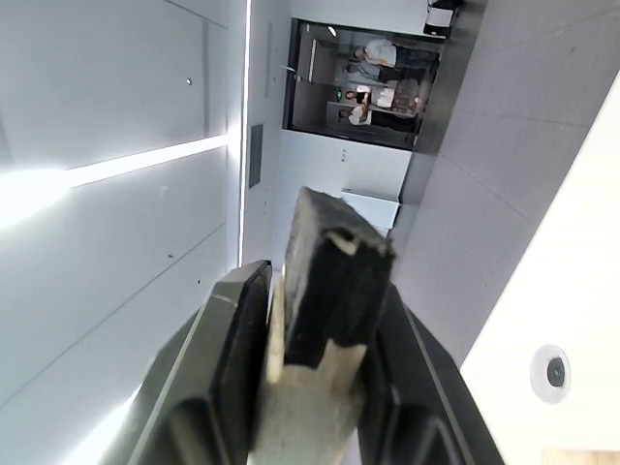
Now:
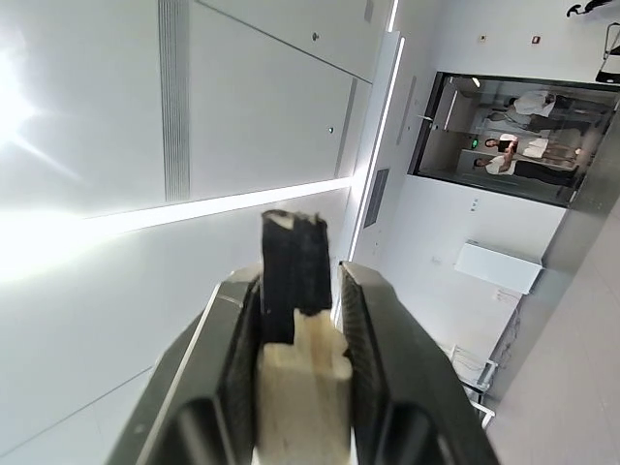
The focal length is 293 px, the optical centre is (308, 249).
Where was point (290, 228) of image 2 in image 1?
moved
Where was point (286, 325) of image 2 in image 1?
on the gripper
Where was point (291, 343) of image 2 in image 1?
on the gripper
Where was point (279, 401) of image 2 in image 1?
moved
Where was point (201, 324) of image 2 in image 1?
on the gripper
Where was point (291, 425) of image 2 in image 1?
moved
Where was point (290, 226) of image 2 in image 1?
moved
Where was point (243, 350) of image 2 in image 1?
on the gripper
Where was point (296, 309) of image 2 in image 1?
moved
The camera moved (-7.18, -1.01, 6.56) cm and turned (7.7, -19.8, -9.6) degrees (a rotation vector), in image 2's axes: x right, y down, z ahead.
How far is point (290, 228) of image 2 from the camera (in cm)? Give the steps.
Match in image 1: it moved, so can't triangulate
Depth ≈ 7.6 cm
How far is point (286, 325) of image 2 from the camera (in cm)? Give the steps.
Match in image 1: it moves with the camera, so can't triangulate
Depth ≈ 7.2 cm
